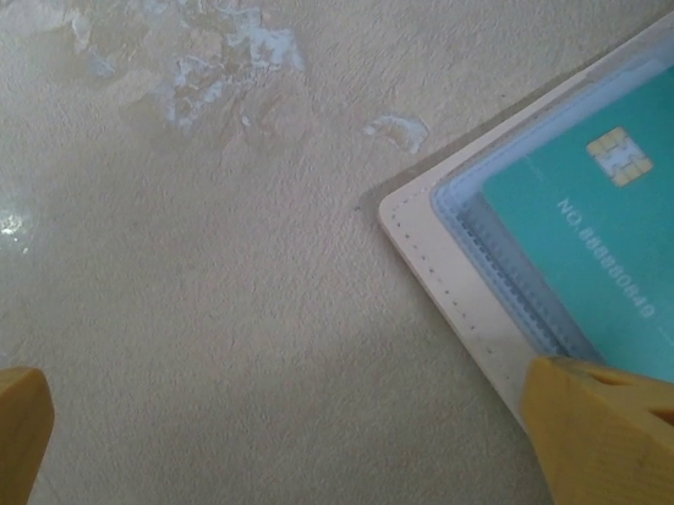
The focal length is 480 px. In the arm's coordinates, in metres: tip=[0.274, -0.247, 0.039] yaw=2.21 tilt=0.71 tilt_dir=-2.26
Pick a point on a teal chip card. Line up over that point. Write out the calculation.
Teal chip card: pixel (585, 204)
Spot straight below the gripper: (300, 370)
Gap right in the image ≈ 0.063 m
Gap up in the image ≈ 0.036 m
Image right, in the arm's axes = (cos(yaw), sin(yaw)) = (cos(2.21), sin(2.21)) = (-0.597, 0.803)
Image up, in the arm's axes = (-sin(yaw), cos(yaw)) = (-0.803, -0.597)
Move = gap right × image right + gap up × image up = 0.063 × (-0.597, 0.803) + 0.036 × (-0.803, -0.597) = (-0.067, 0.029) m
Goal = tip + move = (0.274, -0.247) + (-0.067, 0.029) = (0.207, -0.218) m
Distance to move = √((-0.067)² + 0.029²) = 0.073 m
Already lined up (within 0.02 m)? 0.073 ≥ 0.02, so no
